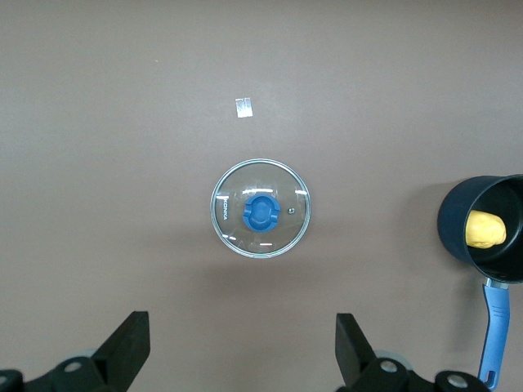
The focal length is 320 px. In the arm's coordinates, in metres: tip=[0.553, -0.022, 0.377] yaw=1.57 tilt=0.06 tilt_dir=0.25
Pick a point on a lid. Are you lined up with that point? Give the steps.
Lid: at (260, 200)
Going straight down, the gripper lands at: (254, 205)
Gap right in the picture ≈ 0.009 m
Gap up in the picture ≈ 0.007 m
Picture right, in the arm's axes = (cos(yaw), sin(yaw)) = (cos(1.57), sin(1.57)) = (0.001, 1.000)
Picture up, in the arm's axes = (-sin(yaw), cos(yaw)) = (-1.000, 0.001)
Move = gap right × picture right + gap up × picture up = 0.009 × (0.001, 1.000) + 0.007 × (-1.000, 0.001) = (-0.007, 0.009) m
Goal = tip + move = (0.553, -0.022) + (-0.007, 0.009) = (0.546, -0.013) m
Length of the move = √((-0.007)² + 0.009²) = 0.011 m
Lined up (within 0.02 m)? 0.011 < 0.02, so yes
